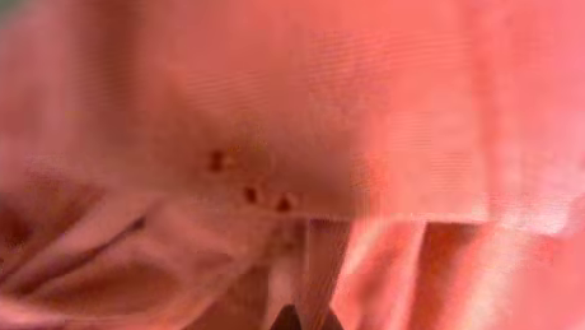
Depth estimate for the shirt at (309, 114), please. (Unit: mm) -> I'd estimate 107 mm.
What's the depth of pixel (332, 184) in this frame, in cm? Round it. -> Pixel (332, 184) sits about 11 cm away.
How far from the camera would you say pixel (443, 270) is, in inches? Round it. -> Roughly 5 in from the viewpoint.
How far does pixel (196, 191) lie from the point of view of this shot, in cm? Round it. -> Close to 12 cm.
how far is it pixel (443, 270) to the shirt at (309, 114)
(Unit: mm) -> Around 58 mm, point to point.
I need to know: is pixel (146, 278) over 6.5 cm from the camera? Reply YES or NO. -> YES
